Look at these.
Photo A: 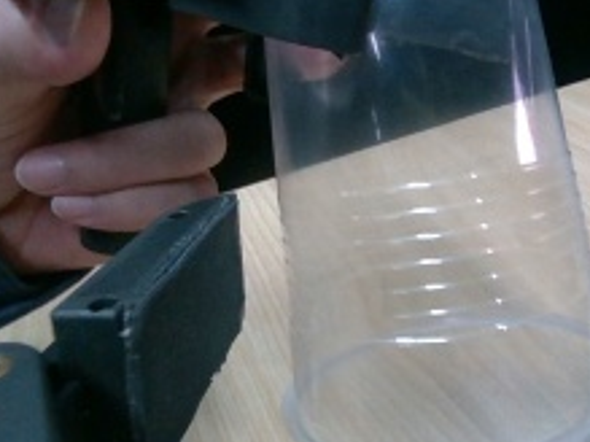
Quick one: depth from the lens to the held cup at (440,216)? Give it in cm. 10.0 centimeters.
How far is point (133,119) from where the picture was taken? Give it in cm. 18.3 centimeters.
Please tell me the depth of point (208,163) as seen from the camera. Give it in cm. 18.5 centimeters.
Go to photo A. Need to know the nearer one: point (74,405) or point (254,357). Point (74,405).
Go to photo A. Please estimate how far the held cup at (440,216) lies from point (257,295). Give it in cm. 27.5 centimeters.
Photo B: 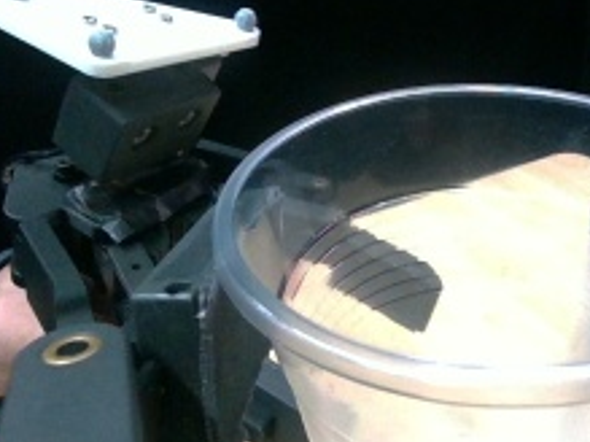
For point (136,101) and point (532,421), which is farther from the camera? Point (136,101).
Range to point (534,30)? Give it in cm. 111.5 centimeters.
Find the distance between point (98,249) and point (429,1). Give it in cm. 94.7 centimeters.
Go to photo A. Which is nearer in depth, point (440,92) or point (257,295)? Point (440,92).
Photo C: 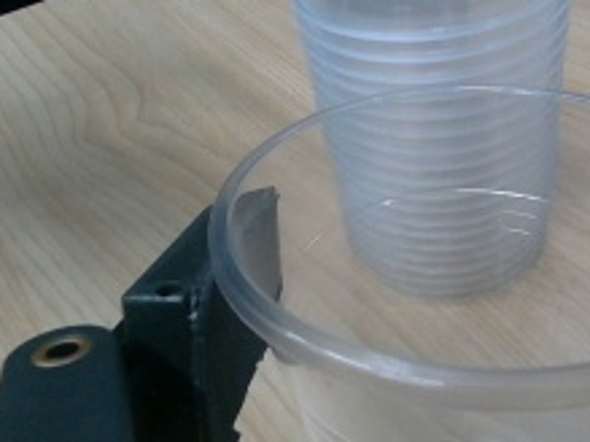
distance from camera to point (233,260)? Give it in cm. 7.7 centimeters.
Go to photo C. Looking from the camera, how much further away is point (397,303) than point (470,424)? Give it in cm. 11.8 centimeters.
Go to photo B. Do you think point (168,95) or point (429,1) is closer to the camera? Point (168,95).
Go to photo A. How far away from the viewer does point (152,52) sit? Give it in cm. 17.7 centimeters.
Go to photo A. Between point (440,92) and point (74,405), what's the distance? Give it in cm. 7.1 centimeters.
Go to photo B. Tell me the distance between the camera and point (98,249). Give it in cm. 18.9 centimeters.
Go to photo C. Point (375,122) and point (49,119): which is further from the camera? Point (49,119).
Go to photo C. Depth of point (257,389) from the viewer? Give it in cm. 17.2 centimeters.
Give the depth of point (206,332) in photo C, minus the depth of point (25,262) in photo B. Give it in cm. -10.9 centimeters.
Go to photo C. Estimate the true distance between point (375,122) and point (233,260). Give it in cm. 6.7 centimeters.
